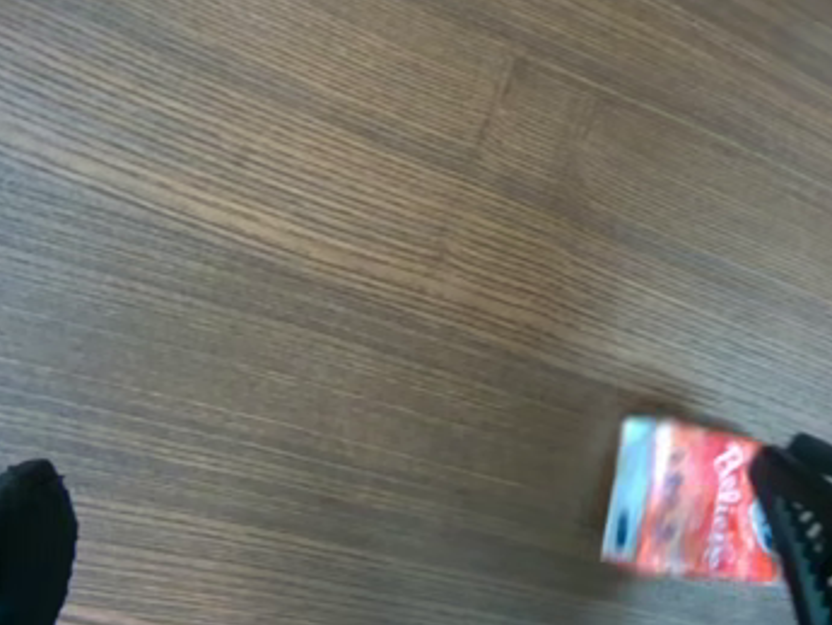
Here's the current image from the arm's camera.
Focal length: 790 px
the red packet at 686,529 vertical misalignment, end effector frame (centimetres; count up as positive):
-15.8
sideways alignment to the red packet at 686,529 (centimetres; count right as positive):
+8.3
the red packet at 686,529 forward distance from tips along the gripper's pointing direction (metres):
0.142
